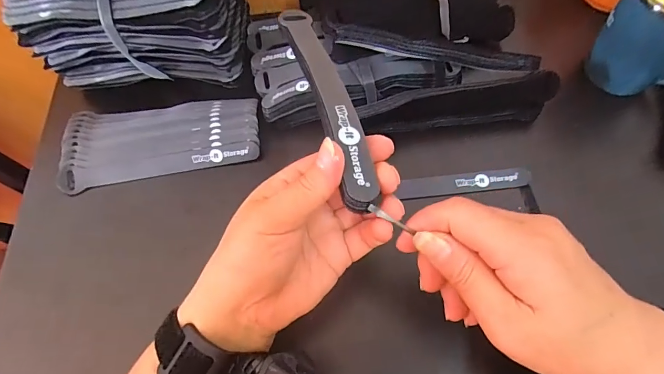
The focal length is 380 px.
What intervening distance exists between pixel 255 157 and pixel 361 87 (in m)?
0.126

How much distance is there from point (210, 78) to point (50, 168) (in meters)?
0.182

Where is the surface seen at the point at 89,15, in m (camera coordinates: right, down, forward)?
(-0.214, -0.151, 0.335)

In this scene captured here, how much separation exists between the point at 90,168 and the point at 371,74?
29.6 cm

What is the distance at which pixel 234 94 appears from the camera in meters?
0.410

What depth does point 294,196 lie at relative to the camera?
0.216 meters

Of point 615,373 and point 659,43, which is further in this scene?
point 659,43

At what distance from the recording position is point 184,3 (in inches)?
12.44

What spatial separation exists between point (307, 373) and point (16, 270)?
30.3 centimetres

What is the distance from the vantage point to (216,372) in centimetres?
21.7

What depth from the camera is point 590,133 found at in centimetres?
39.7

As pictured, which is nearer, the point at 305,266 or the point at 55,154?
the point at 305,266

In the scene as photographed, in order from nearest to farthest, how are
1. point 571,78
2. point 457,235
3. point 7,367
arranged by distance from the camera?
point 457,235, point 7,367, point 571,78

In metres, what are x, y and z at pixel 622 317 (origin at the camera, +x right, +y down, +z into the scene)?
(0.141, 0.063, 0.182)

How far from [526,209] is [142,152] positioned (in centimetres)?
37.7

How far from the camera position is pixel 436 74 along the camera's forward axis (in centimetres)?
35.5

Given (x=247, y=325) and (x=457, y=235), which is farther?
(x=247, y=325)

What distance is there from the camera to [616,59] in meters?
0.357

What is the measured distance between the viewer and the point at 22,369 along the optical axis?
0.313 meters

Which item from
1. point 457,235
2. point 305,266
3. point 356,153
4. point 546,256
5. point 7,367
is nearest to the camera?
point 546,256

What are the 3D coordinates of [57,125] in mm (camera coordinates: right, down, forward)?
(-292, -65, 403)

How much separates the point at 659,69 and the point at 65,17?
53.9cm

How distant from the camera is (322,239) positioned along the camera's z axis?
9.95 inches
